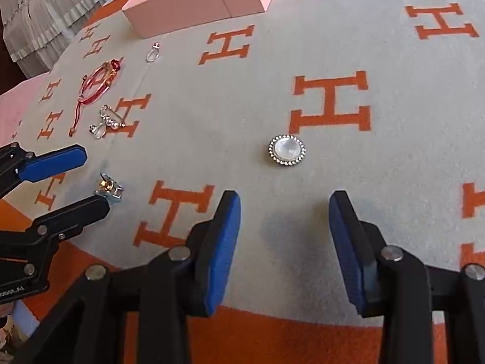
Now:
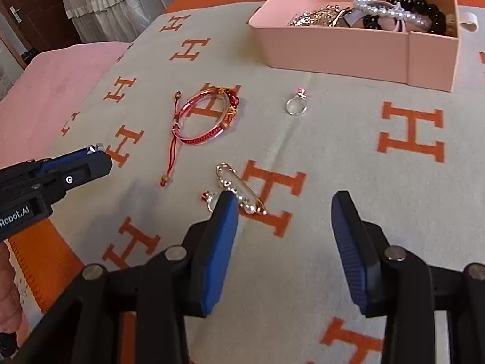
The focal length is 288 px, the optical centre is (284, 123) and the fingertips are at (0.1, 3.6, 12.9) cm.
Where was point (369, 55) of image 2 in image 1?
[197, 4]
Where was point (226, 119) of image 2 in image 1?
[109, 78]
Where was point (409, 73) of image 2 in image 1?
[229, 8]
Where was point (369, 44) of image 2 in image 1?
out of view
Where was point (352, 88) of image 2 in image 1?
[191, 32]
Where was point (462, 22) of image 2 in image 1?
out of view
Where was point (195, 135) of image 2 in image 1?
[90, 96]
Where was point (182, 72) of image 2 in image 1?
[89, 63]
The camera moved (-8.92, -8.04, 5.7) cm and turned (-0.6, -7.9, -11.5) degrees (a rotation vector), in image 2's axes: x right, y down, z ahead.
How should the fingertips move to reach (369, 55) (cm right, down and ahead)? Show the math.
Match in image 1: (197, 4)
Lens distortion: too large to triangulate
Depth ≈ 20.7 cm
Right of the camera ≈ 6.4 cm
Down from the camera ≈ -5.1 cm
From the fingertips = (right, down, depth) − fingertips = (6.4, -5.1, 20.7) − (0.1, 3.6, 12.9) = (6.3, -8.7, 7.8) cm
Is that point where the fingertips would close? no
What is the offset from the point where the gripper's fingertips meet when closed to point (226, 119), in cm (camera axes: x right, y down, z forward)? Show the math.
Match in image 1: (109, 78)
Lens distortion: too large to triangulate
Depth ≈ 23.2 cm
Right of the camera = (x − centre x) × depth ÷ focal length = (226 − 284) × 23.2 ÷ 288 = -4.7 cm
Down from the camera = (y − centre y) × depth ÷ focal length = (119 − 123) × 23.2 ÷ 288 = -0.3 cm
From the fingertips = (right, down, depth) − fingertips = (-4.7, -0.3, 23.2) − (0.1, 3.6, 12.9) = (-4.8, -3.9, 10.3) cm
Is that point where the fingertips would close? no
